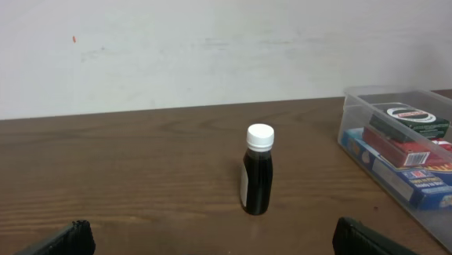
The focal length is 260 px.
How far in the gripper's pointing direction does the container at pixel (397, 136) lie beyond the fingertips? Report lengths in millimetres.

220 millimetres

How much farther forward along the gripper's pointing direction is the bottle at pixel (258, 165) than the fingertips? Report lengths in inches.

7.0 inches

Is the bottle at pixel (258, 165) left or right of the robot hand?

Right

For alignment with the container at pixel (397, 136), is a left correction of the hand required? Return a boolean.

False

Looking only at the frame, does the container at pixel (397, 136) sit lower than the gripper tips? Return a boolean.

False

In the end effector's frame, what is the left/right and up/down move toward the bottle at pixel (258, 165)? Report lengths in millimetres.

Right by 58 millimetres; down by 80 millimetres

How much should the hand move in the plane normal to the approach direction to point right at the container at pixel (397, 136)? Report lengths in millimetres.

Right by 242 millimetres; down by 63 millimetres

